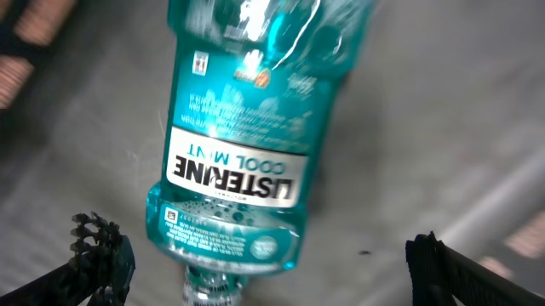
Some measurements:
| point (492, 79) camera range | 14 cm |
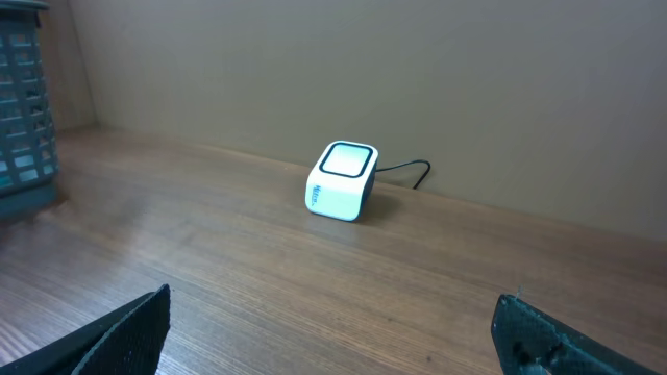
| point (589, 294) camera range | 39 cm |
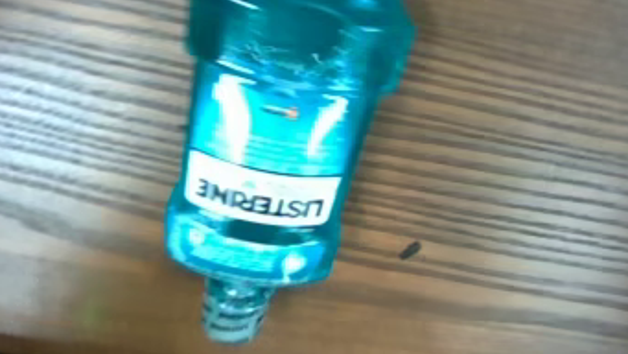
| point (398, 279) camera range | 30 cm |
